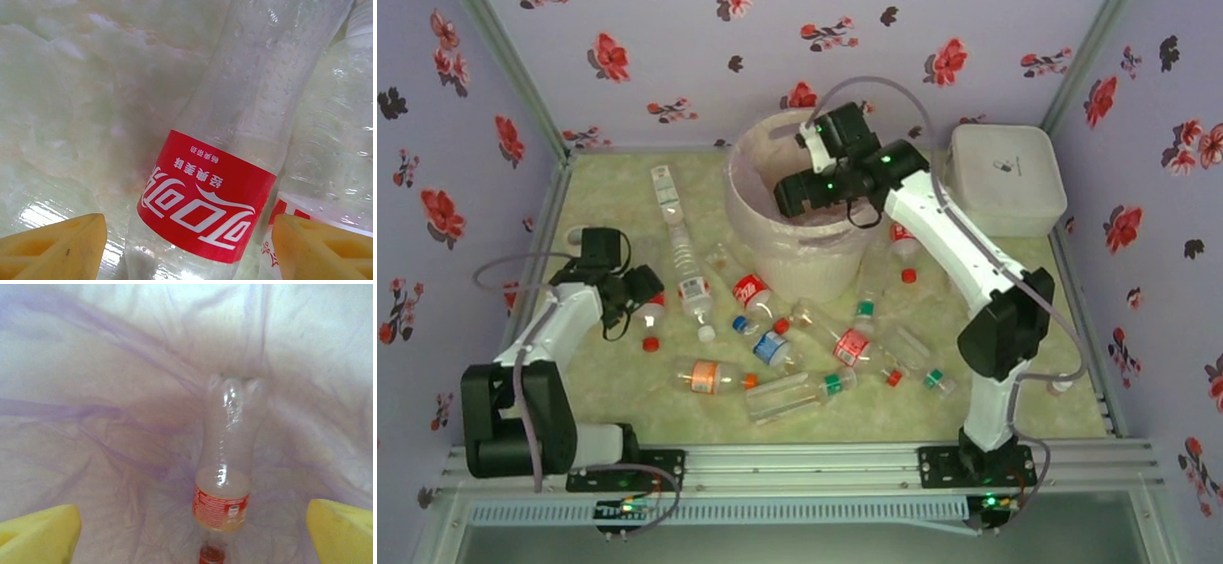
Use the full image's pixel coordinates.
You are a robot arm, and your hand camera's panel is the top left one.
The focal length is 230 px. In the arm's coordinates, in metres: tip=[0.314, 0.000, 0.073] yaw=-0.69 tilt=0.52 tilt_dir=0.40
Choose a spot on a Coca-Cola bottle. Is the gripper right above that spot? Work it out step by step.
Coca-Cola bottle: at (204, 198)
Where the gripper would land: (188, 210)
Error right in the image ≈ 0.006 m
Error up in the image ≈ 0.005 m
Image right, in the arm's axes = (cos(yaw), sin(yaw)) = (cos(-0.69), sin(-0.69)) = (0.771, -0.637)
Image up, in the arm's axes = (-sin(yaw), cos(yaw)) = (0.637, 0.771)
Move = error right · image right + error up · image up = 0.006 · (0.771, -0.637) + 0.005 · (0.637, 0.771) = (0.008, 0.000) m
Goal = tip + move = (0.314, 0.000) + (0.008, 0.000) = (0.322, 0.000) m
Length of the move = √(0.008² + 0.000²) = 0.008 m
Lined up (within 0.02 m)? 0.008 < 0.02, so yes
